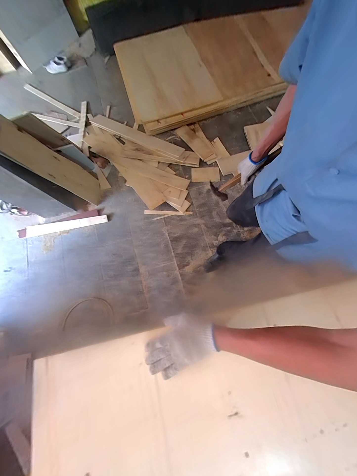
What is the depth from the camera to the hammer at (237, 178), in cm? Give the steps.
Opposite edges: (210, 188), (281, 151)
Physical span parallel to the image plane ≈ 34.6 cm
Span in pixels = sqrt((281 - 210)^2 + (188 - 151)^2) = 80 px
Focal length ≈ 160 px
Depth = focal length * physical span / span in pixels = 160 * 34.6 / 80 = 69.2 cm
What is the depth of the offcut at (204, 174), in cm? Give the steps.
Opposite edges: (191, 175), (220, 174)
Physical span parallel to the image plane ≈ 27.0 cm
Span in pixels = sqrt((220 - 191)^2 + (175 - 174)^2) = 29 px
Depth = focal length * physical span / span in pixels = 160 * 27.0 / 29 = 149.0 cm
